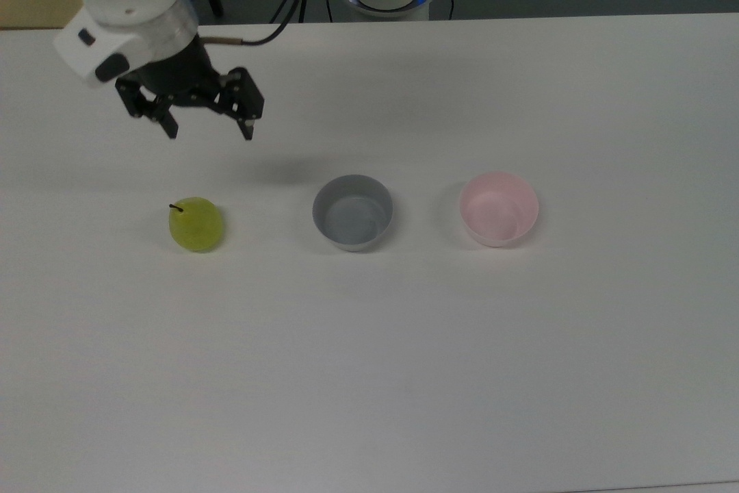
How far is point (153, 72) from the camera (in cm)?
60.4
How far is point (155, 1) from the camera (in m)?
0.534
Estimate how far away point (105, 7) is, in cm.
52.5
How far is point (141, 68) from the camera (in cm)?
60.1
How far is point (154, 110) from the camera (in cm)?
68.7
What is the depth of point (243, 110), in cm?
70.4
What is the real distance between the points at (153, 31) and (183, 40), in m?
0.032
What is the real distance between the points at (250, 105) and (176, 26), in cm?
13.2
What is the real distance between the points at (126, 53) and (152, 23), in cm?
3.9
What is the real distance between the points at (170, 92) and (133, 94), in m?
0.081
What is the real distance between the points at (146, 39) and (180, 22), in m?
0.035
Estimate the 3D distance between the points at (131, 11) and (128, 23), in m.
0.013
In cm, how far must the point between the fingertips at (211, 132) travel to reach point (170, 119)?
4.8
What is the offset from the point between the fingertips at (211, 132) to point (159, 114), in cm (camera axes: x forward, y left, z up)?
-5.1, 4.1, 1.1
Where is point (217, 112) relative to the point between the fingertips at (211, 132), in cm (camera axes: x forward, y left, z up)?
-6.3, -3.1, 1.1
